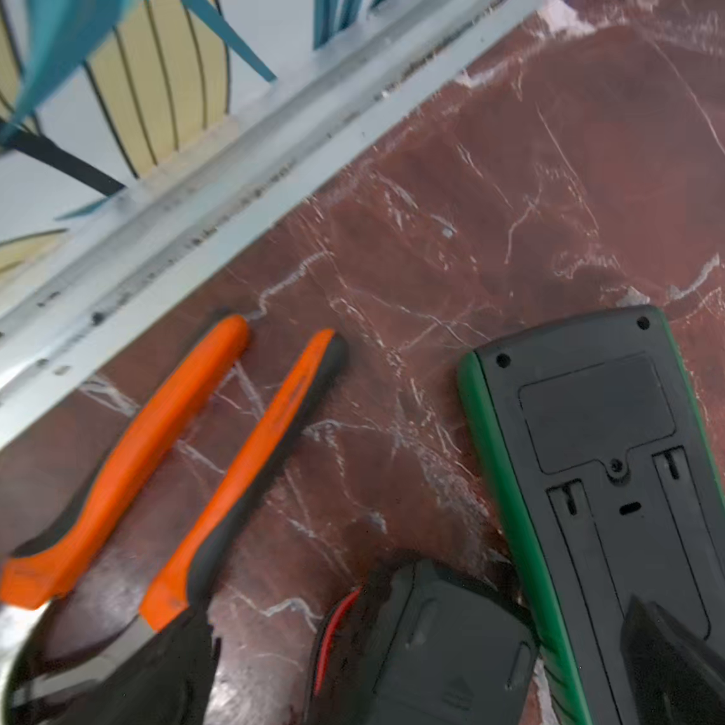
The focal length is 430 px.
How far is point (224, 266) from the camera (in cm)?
17.5
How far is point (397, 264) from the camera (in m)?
0.19
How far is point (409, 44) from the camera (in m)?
0.23
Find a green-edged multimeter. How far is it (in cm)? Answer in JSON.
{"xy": [603, 494], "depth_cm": 15.5}
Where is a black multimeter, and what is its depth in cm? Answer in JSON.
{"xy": [426, 659], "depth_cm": 13.0}
